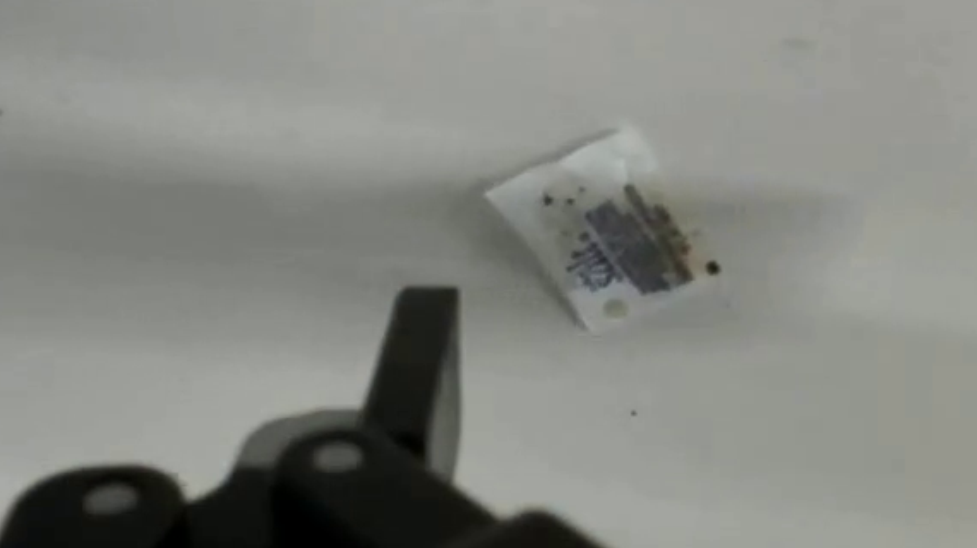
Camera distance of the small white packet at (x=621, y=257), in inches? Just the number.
8.3

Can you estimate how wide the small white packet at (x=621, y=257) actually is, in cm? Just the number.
2.4

